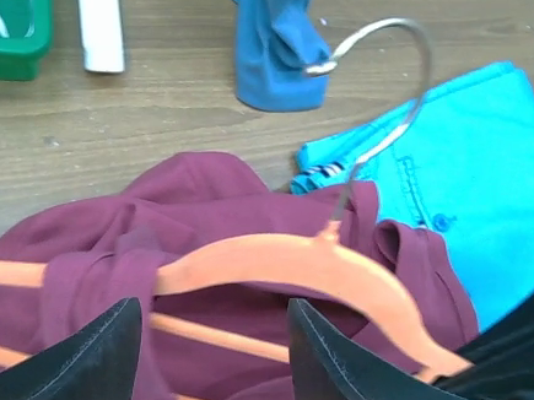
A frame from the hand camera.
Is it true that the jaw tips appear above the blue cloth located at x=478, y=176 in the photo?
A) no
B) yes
A)

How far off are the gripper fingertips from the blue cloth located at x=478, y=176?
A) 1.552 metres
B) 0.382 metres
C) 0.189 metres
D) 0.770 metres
B)

